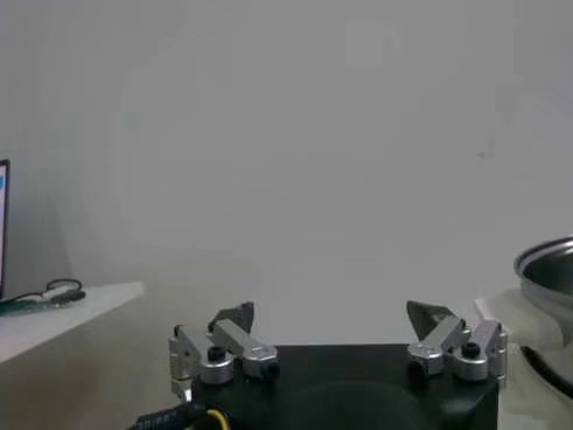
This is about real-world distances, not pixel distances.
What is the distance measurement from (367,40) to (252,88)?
20.7 cm

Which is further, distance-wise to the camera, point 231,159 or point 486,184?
point 231,159

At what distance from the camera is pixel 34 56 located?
761 mm

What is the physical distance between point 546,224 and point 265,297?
0.48 metres

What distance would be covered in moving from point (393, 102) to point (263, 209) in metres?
0.29

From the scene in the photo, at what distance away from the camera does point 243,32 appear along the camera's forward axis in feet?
2.19

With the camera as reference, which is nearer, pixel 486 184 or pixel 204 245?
pixel 486 184

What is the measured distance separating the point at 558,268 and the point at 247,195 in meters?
0.48

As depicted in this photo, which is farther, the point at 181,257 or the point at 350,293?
the point at 181,257

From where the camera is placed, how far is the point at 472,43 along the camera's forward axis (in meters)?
0.58

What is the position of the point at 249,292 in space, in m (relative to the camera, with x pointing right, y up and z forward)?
(-0.067, -0.141, 0.703)

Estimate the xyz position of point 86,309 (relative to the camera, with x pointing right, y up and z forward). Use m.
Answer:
(-0.269, -0.127, 0.532)

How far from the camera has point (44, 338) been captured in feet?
1.49

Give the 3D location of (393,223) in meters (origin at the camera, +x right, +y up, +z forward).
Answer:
(0.181, -0.015, 0.634)

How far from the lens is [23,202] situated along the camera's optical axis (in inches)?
31.26

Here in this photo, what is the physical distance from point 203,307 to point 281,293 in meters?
0.15

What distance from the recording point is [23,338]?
43.4 cm

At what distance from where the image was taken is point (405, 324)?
64.6 centimetres

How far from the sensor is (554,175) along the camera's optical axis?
0.57 metres

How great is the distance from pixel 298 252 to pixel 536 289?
438mm

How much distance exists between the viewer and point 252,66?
2.189 ft
